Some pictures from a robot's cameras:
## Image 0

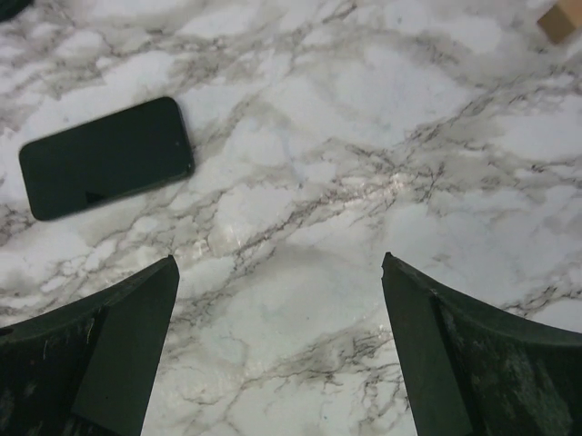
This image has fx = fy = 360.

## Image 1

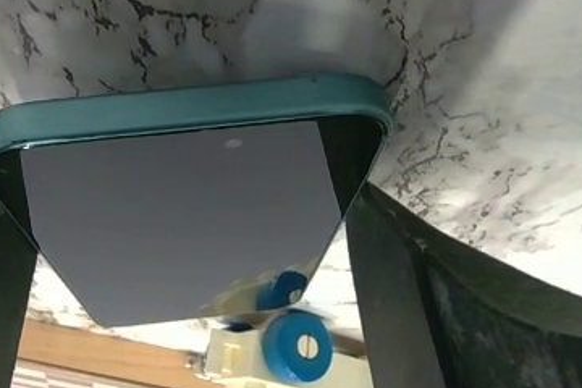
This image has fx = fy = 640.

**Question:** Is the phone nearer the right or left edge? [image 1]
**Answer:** left

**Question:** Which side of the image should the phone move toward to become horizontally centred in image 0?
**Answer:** right

